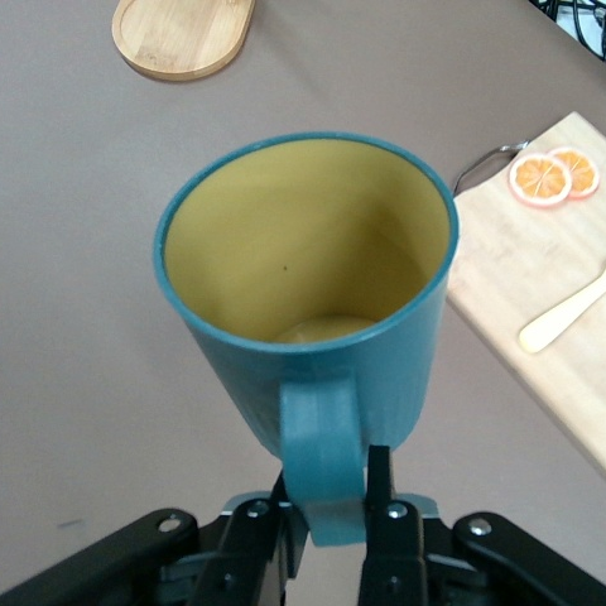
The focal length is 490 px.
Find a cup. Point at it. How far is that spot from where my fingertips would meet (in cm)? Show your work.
Where the fingertips would meet: at (339, 493), depth ≈ 16.4 cm
Cup: at (303, 255), depth ≈ 19.1 cm
Ahead = object depth - fingertip depth = 19.1 - 16.4 = 2.7 cm
Right of the fingertips ≈ -1.6 cm
Down from the fingertips ≈ -8.3 cm
Distance = sqrt(ahead^2 + right^2 + down^2) = sqrt(2.7^2 + (-1.6)^2 + (-8.3)^2) = 8.9 cm
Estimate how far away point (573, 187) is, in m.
0.468
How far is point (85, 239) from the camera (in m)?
0.446
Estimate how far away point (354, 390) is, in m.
0.119
